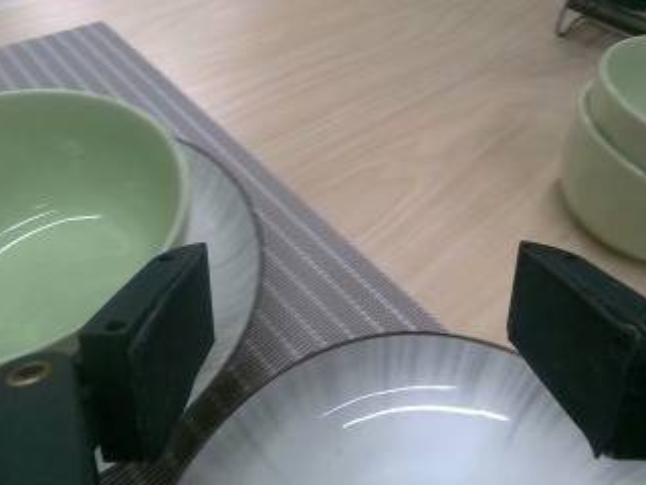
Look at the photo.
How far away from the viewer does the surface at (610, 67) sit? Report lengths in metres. I'd estimate 0.232 metres.
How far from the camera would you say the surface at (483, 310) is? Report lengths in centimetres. 22.1 centimetres, roughly.
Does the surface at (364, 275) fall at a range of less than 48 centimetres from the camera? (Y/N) Y
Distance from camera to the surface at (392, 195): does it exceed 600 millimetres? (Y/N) N
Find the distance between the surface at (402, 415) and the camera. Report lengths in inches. Around 6.5 inches.
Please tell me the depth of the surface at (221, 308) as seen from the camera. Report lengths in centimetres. I'd estimate 18.8 centimetres.
